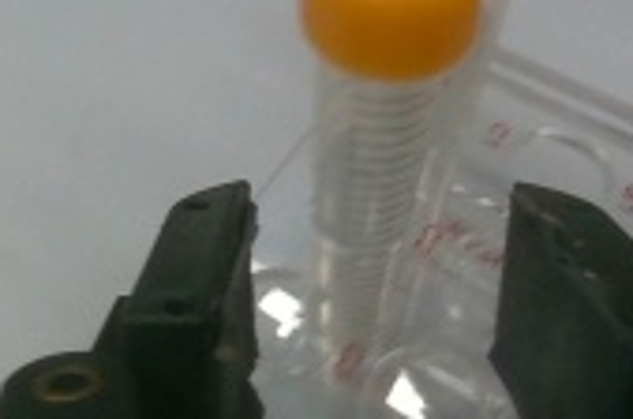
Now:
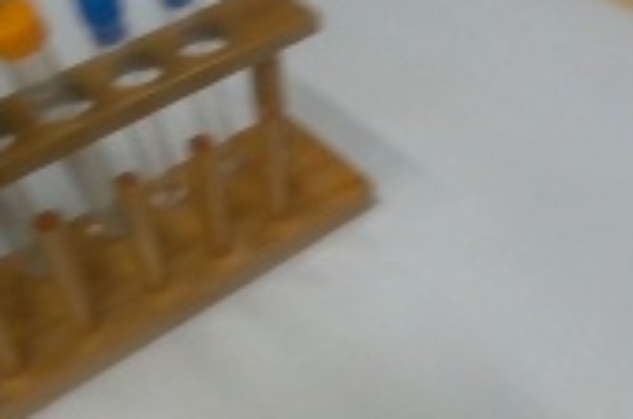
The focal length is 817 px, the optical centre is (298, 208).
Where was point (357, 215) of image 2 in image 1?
out of view
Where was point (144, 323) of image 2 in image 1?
out of view
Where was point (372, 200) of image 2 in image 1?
out of view
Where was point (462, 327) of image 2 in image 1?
out of view
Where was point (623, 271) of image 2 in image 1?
out of view
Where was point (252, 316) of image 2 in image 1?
out of view
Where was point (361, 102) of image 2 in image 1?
out of view
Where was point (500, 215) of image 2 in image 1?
out of view
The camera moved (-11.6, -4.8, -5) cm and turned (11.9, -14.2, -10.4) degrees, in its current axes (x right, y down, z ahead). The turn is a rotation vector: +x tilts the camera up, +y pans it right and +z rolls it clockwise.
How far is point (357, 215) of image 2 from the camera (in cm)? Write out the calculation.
In image 1: out of view, so can't triangulate
Depth by eye ≈ 35.8 cm
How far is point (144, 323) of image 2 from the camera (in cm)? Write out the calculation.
In image 1: out of view, so can't triangulate
Depth by eye ≈ 30.9 cm
